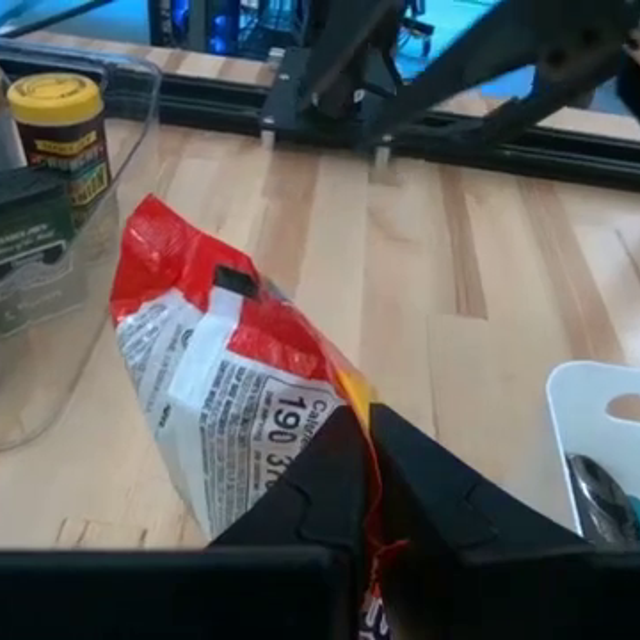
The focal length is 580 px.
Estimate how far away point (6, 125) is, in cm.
34.5
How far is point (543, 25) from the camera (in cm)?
16.4
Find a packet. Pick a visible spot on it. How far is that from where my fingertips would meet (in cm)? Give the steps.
Where the fingertips would meet: pixel (368, 426), depth ≈ 11.0 cm
Packet: pixel (242, 379), depth ≈ 12.2 cm
Ahead = object depth - fingertip depth = 12.2 - 11.0 = 1.2 cm
Right of the fingertips ≈ -2.5 cm
Down from the fingertips ≈ -0.8 cm
Total distance = √(ahead² + right² + down²) = √(1.2² + (-2.5)² + (-0.8)²) = 2.9 cm
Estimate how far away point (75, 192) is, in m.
0.339
